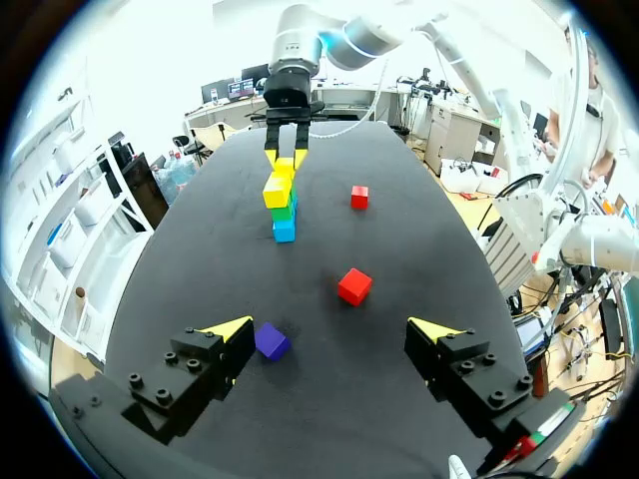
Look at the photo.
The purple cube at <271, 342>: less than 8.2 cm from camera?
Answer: No
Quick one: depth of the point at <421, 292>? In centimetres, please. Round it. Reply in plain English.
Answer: The point at <421, 292> lies at roughly 27 cm from the camera.
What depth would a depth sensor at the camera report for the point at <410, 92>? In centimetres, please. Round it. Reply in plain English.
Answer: The z-distance from the camera to the point at <410, 92> is 194 cm.
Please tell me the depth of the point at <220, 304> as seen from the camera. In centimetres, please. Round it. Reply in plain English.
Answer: Looking through the camera, the point at <220, 304> is about 26 cm away.
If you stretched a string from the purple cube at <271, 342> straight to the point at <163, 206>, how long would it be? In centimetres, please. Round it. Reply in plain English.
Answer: Measured point to point, the purple cube at <271, 342> and the point at <163, 206> are 215 cm apart.
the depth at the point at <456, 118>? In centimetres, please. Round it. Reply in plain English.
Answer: Along the camera's viewing axis, the point at <456, 118> is 144 cm out.
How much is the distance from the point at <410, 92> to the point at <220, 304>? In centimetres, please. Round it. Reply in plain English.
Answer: From the point at <410, 92> to the point at <220, 304> it is 282 cm.
